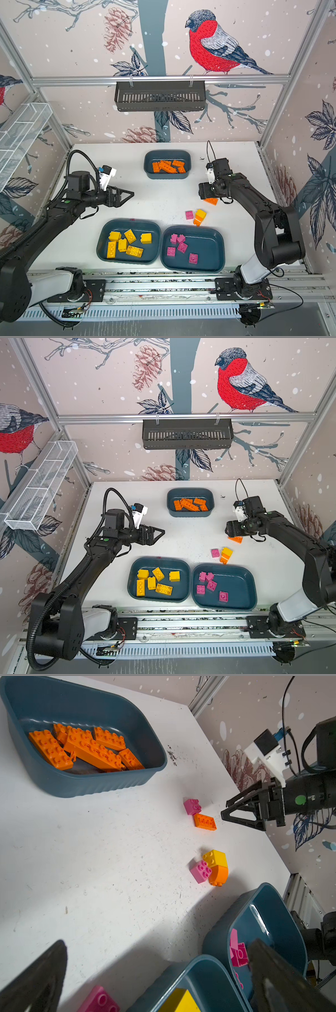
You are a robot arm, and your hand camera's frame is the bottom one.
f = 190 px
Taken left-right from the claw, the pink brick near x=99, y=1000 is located 5.9 cm to the left.
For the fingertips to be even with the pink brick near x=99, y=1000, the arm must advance 4.4 cm.
